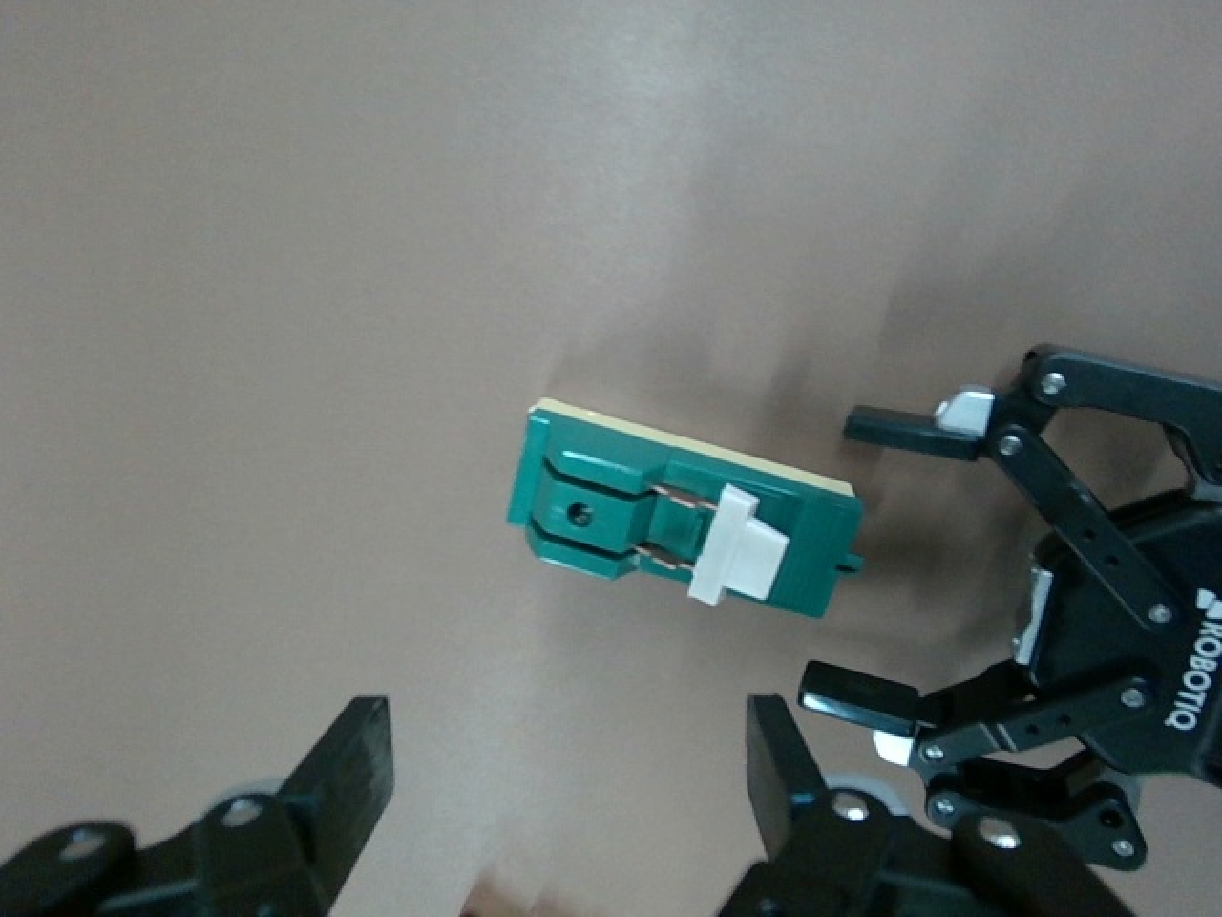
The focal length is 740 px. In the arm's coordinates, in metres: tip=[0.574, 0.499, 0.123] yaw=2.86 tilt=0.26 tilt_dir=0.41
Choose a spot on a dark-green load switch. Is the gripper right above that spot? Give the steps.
Dark-green load switch: at (617, 497)
Going straight down, the gripper lands at: (632, 570)
Gap right in the picture ≈ -0.004 m
Gap up in the picture ≈ 0.027 m
Picture right, in the arm's axes = (cos(yaw), sin(yaw)) = (cos(2.86), sin(2.86)) = (-0.961, 0.278)
Picture up, in the arm's axes = (-sin(yaw), cos(yaw)) = (-0.278, -0.961)
Move = gap right × picture right + gap up × picture up = -0.004 × (-0.961, 0.278) + 0.027 × (-0.278, -0.961) = (-0.004, -0.027) m
New position = tip + move = (0.574, 0.499) + (-0.004, -0.027) = (0.570, 0.472) m
Distance to move = √((-0.004)² + (-0.027)²) = 0.027 m
Lined up (within 0.02 m)? 0.027 ≥ 0.02, so no
